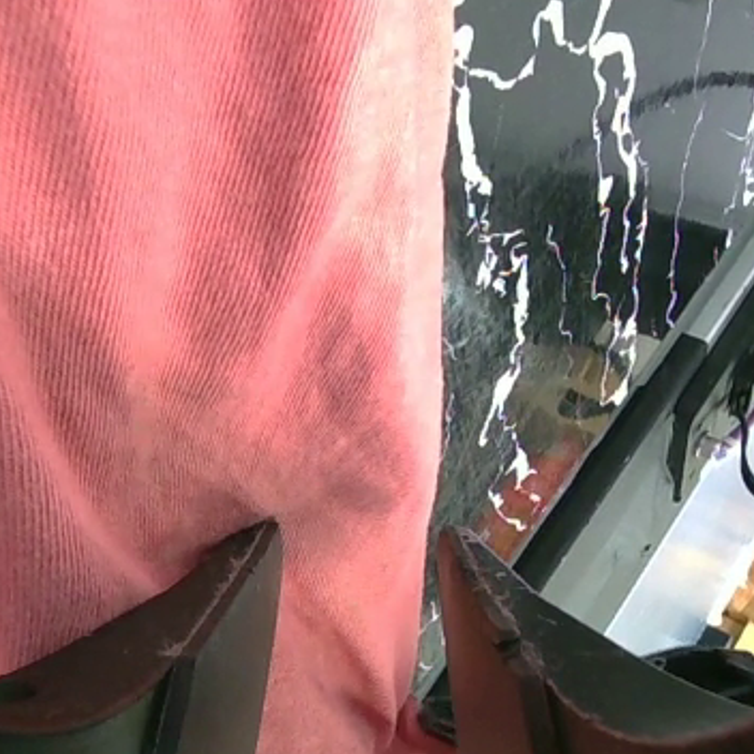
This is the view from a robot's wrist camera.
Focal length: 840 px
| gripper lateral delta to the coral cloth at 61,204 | left 0.030 metres |
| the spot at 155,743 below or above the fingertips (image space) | below |
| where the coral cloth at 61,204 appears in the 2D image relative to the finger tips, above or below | above |
